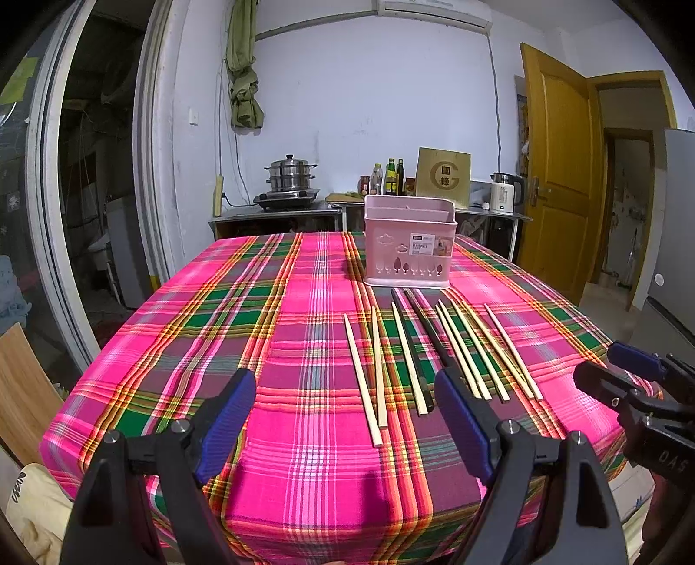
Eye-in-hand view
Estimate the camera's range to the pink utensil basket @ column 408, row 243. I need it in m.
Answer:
Its depth is about 0.395 meters.
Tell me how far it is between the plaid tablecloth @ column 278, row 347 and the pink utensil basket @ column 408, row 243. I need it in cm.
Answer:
roughly 24.6 centimeters
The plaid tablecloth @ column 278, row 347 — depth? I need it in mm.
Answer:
Close to 286 millimeters.
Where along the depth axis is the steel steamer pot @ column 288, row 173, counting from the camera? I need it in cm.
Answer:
134.5 centimeters from the camera.
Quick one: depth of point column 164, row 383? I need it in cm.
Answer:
It's roughly 22.3 centimeters from the lens.
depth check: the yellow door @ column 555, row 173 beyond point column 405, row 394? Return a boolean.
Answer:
True
